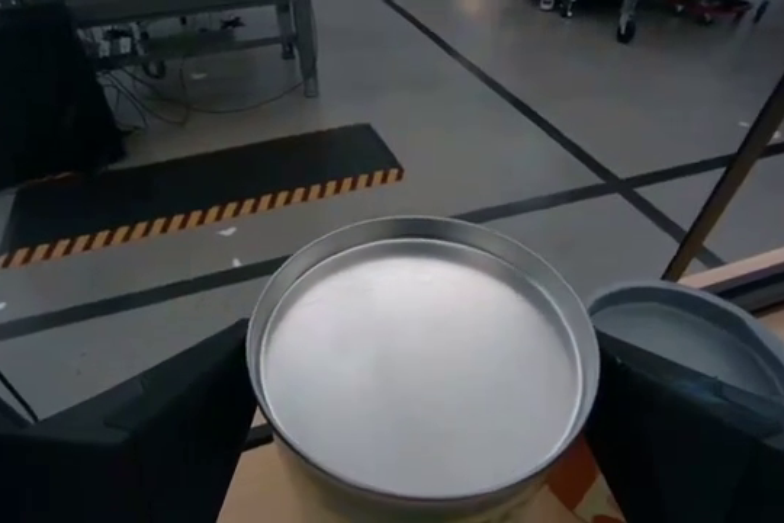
the silver-topped can located at (x=421, y=349) distance from lens (centimeters) = 9.5
